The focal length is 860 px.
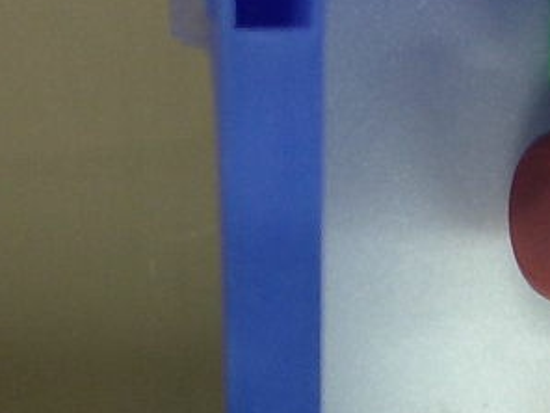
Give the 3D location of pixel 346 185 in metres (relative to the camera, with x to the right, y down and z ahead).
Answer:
(0.021, -0.006, 0.255)

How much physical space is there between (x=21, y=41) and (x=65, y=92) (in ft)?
0.084

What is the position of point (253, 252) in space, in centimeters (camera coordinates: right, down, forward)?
(-0.3, 0.6, 10.6)

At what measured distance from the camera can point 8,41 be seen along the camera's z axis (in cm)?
33.1

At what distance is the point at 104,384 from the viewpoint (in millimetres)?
355

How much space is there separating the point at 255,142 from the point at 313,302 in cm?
2.2

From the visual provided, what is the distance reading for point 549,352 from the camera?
0.271m

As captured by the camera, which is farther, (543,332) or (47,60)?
(47,60)

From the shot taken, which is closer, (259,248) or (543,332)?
(259,248)

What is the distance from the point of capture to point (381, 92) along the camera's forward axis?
0.820 ft

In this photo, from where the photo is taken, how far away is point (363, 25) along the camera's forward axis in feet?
0.805

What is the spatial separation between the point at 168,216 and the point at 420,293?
0.120 m

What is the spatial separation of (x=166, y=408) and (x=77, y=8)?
16.6cm

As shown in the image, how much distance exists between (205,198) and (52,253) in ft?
0.218

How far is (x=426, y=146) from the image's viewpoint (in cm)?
25.4

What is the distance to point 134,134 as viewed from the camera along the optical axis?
0.338 meters

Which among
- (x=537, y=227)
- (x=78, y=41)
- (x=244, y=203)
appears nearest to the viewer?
(x=244, y=203)

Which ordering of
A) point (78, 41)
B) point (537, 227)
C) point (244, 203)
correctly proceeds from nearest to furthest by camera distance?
point (244, 203) < point (537, 227) < point (78, 41)

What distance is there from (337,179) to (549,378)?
9.3 cm

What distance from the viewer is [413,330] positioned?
266 millimetres

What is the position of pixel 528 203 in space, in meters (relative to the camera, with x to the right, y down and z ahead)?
(0.072, -0.001, 0.249)

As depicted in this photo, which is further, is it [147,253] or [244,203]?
[147,253]

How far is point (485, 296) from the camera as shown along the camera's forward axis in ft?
0.871
